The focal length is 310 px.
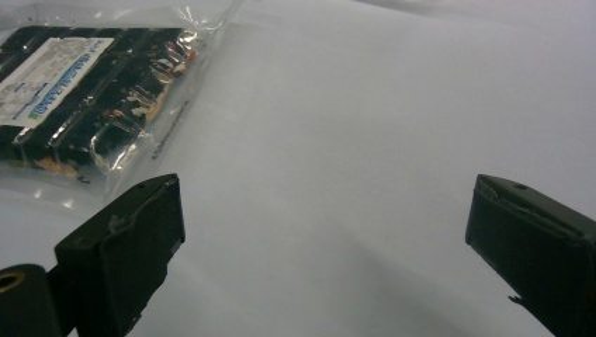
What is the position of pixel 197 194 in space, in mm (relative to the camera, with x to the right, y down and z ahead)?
(-55, 15, 170)

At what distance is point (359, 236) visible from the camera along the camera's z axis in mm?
146

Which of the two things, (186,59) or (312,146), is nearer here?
(312,146)

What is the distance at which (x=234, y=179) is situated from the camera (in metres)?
0.173

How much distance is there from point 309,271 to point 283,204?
0.038 meters

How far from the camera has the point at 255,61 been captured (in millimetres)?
232

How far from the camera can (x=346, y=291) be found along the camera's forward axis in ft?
0.438

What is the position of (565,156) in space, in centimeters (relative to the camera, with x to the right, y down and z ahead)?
(14.0, -0.6, 15.8)

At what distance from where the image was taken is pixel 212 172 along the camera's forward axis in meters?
0.177

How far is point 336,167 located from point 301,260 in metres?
0.055

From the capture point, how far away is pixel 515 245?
7.2 centimetres

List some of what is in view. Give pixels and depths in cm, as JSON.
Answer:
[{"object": "bag", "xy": [83, 91], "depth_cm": 20.0}]

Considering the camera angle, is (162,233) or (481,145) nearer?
(162,233)

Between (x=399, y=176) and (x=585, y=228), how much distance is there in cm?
10.1

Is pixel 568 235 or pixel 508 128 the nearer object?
pixel 568 235

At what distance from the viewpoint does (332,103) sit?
19.8cm

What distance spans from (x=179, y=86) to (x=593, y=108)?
0.257m

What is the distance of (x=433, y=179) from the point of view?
0.159 m
